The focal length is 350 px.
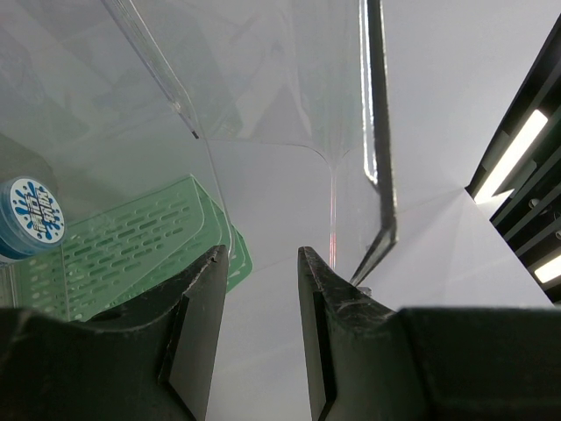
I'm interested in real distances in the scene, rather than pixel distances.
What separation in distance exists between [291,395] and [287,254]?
388 millimetres

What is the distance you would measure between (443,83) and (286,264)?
25.98 inches

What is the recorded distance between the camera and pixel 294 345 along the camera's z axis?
972mm

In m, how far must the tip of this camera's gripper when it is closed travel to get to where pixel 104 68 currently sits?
0.379

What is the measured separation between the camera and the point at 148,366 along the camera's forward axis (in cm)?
6.1

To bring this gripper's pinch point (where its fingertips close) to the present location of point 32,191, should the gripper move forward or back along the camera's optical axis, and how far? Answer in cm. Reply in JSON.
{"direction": "forward", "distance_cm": 14.0}

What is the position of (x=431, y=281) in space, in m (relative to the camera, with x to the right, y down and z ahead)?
(0.451, 0.192, 0.977)

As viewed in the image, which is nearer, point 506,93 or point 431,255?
point 506,93

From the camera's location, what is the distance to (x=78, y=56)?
15.20 inches

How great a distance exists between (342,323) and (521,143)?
98.48 inches

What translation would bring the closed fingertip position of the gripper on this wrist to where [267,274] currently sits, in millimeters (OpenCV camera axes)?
(-13, 172, 930)

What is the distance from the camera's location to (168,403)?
0.249 ft

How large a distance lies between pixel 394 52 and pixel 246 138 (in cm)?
27.4

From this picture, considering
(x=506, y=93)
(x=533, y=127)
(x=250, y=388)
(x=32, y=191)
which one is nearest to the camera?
(x=32, y=191)

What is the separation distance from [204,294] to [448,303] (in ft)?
3.292

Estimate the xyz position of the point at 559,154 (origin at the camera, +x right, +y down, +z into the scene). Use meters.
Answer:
(1.608, -0.332, 1.913)

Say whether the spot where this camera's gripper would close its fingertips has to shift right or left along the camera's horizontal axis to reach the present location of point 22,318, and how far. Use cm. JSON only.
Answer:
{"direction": "left", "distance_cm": 2.1}

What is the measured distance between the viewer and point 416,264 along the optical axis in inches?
39.62

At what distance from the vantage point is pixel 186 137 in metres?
0.542

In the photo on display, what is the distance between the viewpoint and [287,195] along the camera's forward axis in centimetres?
78.8

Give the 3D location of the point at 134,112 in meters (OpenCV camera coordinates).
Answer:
(-0.193, -0.140, 0.475)

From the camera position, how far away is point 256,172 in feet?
2.232

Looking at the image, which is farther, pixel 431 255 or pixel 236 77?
pixel 431 255

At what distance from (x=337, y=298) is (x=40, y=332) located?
0.066 metres

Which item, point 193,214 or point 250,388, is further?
point 250,388

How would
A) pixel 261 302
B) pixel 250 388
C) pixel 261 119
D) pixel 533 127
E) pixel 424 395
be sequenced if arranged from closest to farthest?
pixel 424 395
pixel 261 119
pixel 250 388
pixel 261 302
pixel 533 127

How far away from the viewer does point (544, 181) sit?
82.08 inches
